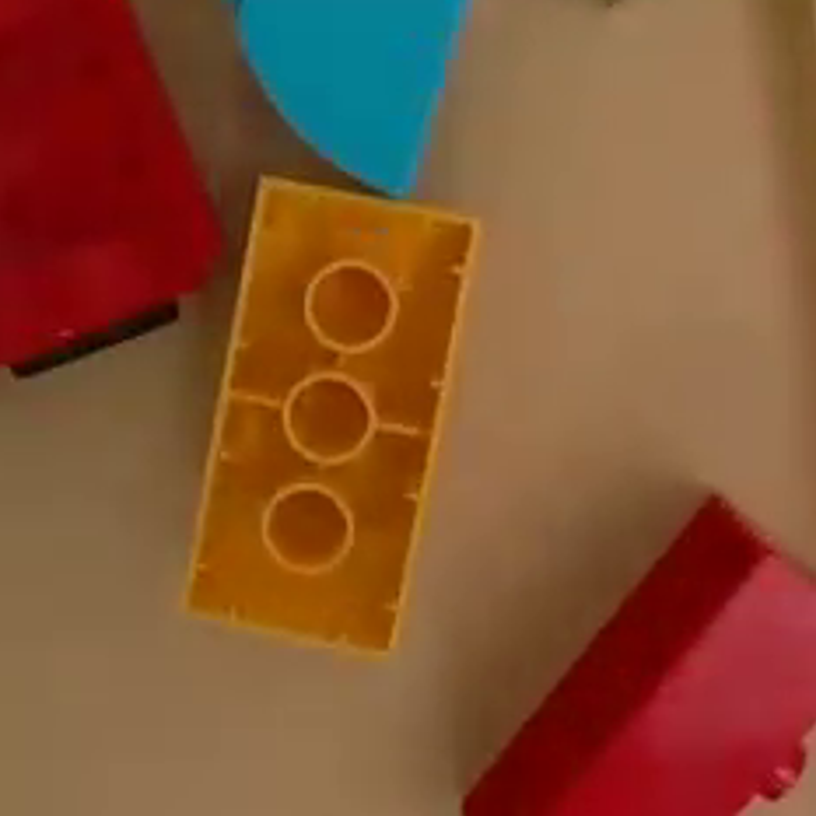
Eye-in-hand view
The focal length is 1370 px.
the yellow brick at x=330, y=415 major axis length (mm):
65
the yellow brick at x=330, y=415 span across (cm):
3
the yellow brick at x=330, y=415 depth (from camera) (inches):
8
